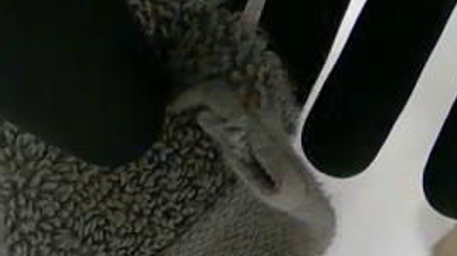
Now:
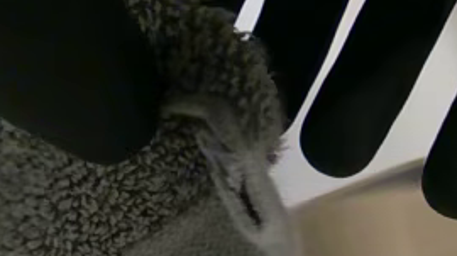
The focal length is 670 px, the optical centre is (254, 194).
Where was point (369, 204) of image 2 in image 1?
out of view
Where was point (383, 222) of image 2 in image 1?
out of view
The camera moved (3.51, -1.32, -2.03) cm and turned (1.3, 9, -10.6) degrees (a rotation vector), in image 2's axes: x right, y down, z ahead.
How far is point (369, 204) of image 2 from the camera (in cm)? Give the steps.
In image 1: out of view, so can't triangulate
Depth by eye ≈ 29.5 cm
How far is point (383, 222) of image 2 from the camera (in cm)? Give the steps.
In image 1: out of view, so can't triangulate
Depth by eye ≈ 29.4 cm
